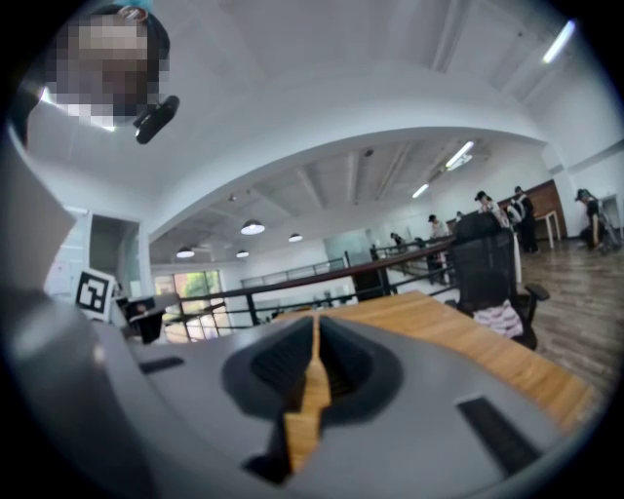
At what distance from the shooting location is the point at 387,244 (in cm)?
584.2

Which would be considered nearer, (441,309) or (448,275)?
(441,309)

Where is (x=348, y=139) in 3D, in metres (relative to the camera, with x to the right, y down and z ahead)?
(0.312, -1.013, 1.210)

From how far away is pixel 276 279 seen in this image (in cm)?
674.5

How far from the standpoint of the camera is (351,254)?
6233 millimetres

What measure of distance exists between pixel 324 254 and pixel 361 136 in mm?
5490

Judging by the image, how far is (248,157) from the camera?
55.07 inches

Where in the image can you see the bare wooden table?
[468,341]

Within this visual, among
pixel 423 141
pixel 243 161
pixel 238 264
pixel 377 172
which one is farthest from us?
pixel 238 264

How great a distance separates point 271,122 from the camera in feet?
4.611

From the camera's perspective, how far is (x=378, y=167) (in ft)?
13.591

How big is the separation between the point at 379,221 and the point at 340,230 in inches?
69.02

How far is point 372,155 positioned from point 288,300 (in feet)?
20.550

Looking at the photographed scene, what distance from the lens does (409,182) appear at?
508.1 cm

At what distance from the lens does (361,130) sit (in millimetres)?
1168

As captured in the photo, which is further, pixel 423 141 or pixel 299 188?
pixel 299 188

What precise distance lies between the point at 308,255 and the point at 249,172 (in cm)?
538.3

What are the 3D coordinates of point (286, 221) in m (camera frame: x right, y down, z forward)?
(-1.430, -1.147, 6.907)
